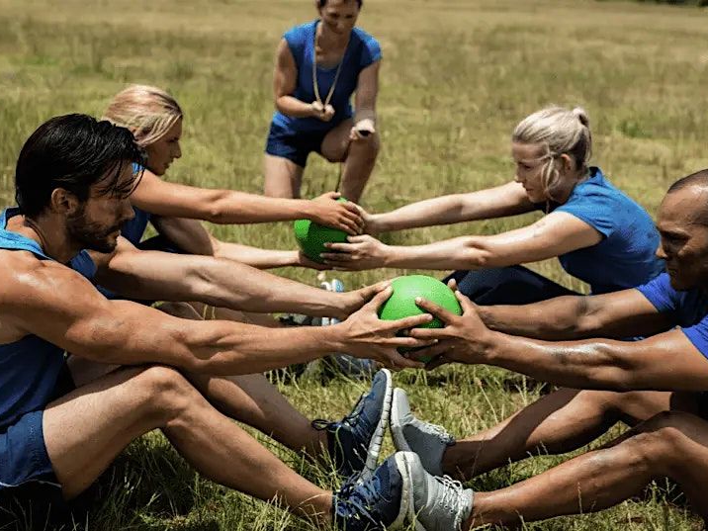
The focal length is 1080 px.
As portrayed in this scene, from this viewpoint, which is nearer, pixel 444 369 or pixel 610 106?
pixel 444 369

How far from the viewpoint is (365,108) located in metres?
8.49

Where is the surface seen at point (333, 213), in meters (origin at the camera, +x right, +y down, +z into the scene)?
(-0.11, -0.30, 6.11)

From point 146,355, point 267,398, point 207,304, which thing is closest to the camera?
point 146,355

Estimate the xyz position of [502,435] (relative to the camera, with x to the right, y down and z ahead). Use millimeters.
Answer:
(696, 796, 5048)

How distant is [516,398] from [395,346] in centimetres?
192

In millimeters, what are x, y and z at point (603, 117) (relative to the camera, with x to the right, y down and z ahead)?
(3487, -2072, 15077)

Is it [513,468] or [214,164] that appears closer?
[513,468]

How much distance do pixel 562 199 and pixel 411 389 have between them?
1359 mm

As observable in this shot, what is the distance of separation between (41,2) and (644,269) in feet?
83.4

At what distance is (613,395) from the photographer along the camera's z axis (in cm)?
485

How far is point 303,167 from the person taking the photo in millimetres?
9030

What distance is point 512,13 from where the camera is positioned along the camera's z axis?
37041 mm

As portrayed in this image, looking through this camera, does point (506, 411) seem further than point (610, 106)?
No

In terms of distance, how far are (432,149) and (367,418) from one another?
322 inches

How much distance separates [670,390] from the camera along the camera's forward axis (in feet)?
14.1

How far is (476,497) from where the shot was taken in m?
4.50

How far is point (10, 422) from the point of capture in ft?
13.5

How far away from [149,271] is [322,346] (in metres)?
1.51

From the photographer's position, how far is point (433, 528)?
4376mm

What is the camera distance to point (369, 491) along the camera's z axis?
437cm

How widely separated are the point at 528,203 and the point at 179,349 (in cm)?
291

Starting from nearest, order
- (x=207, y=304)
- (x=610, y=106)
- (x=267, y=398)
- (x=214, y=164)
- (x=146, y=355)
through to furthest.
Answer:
1. (x=146, y=355)
2. (x=267, y=398)
3. (x=207, y=304)
4. (x=214, y=164)
5. (x=610, y=106)
